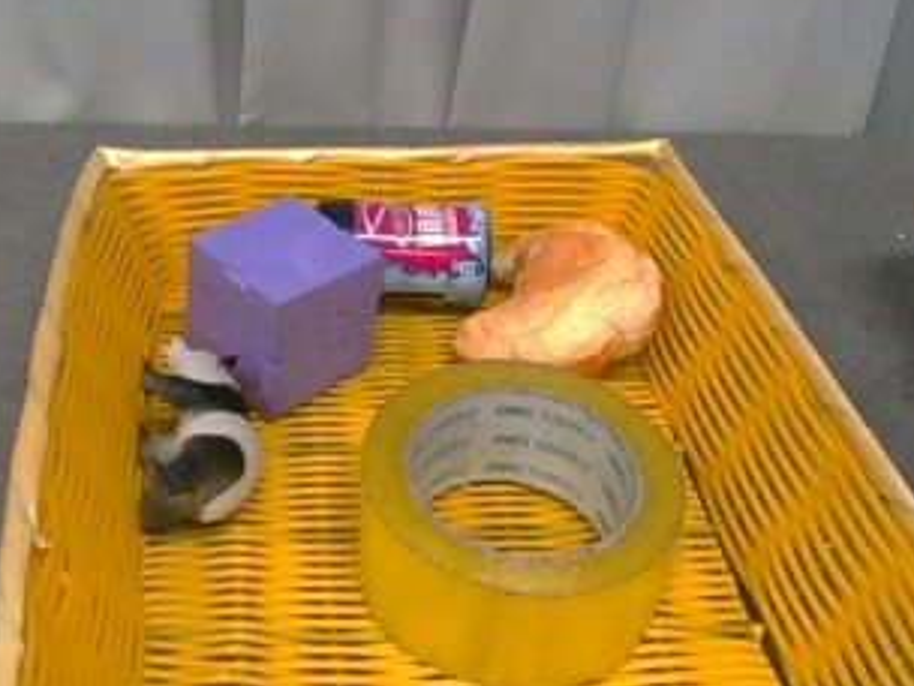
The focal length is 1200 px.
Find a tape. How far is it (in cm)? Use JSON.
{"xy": [500, 618], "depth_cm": 37.1}
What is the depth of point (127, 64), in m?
0.688
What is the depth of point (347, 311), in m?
0.491
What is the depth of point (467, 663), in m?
0.388
